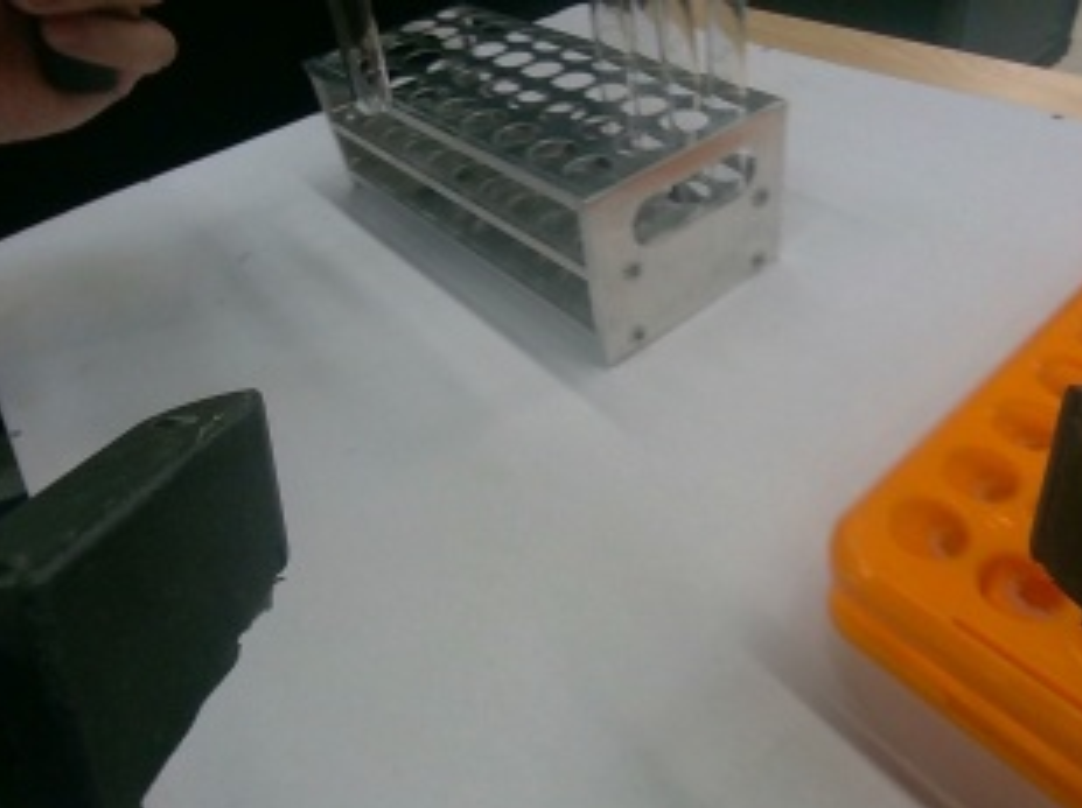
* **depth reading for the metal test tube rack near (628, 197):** 266 millimeters
